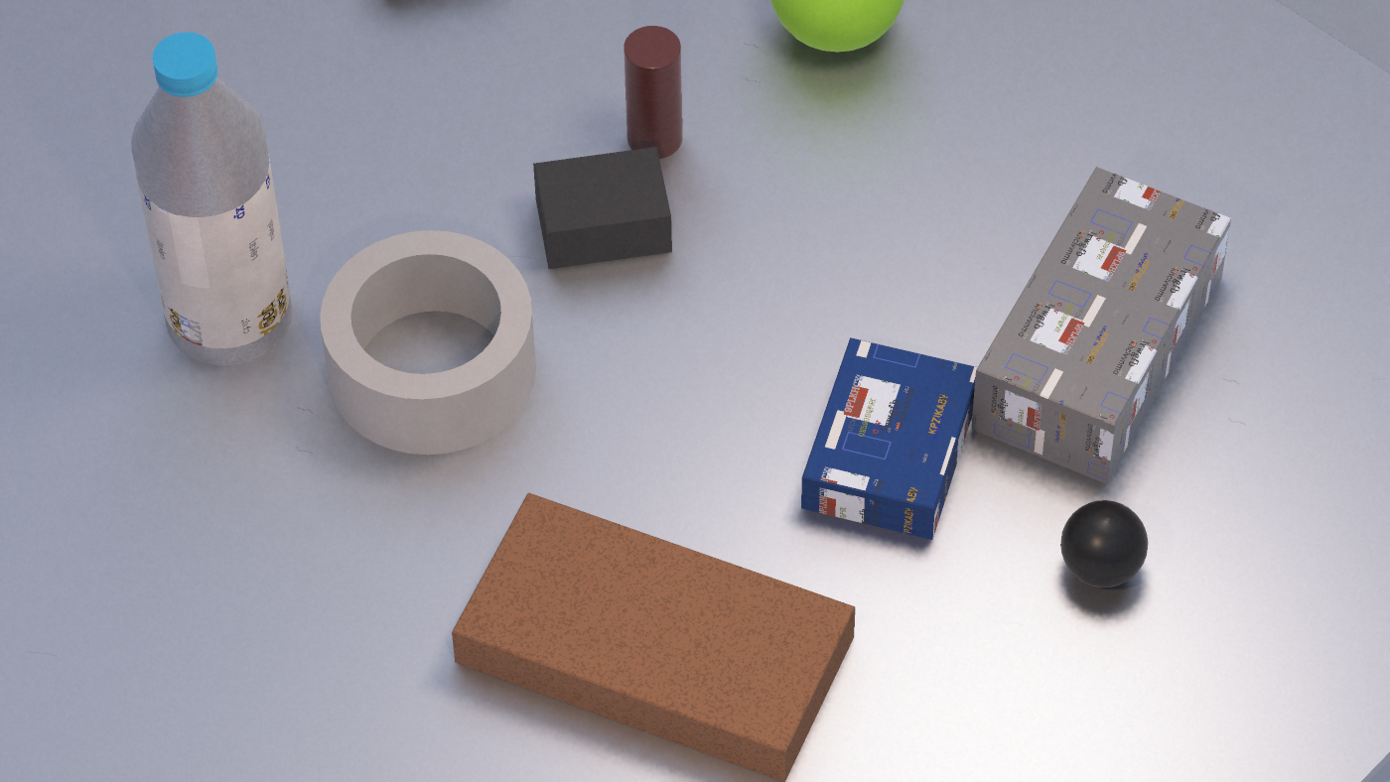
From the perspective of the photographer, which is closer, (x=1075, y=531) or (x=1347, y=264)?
(x=1075, y=531)

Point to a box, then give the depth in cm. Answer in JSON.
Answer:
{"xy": [603, 207], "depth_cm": 206.8}

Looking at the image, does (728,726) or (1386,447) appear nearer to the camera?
(728,726)

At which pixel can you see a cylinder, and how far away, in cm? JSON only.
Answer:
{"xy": [653, 89], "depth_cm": 208.1}

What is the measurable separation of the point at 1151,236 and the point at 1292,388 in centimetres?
10.7

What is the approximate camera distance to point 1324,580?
6.448 ft

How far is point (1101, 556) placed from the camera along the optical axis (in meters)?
1.933

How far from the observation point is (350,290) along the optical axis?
201.8 centimetres

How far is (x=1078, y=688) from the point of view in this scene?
6.332 feet

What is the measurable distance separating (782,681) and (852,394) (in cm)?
17.4

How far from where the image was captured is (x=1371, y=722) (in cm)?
191.7

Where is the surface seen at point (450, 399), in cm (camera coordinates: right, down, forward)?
(-12.2, 0.4, 198.0)

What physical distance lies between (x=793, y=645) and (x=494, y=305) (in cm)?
25.4

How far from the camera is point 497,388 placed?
1.995 metres

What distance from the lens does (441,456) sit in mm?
2015

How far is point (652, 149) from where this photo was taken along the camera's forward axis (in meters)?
2.091

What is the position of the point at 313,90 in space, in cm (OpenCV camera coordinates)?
(-20.7, -16.3, 215.9)

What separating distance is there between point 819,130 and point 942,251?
4.12 inches
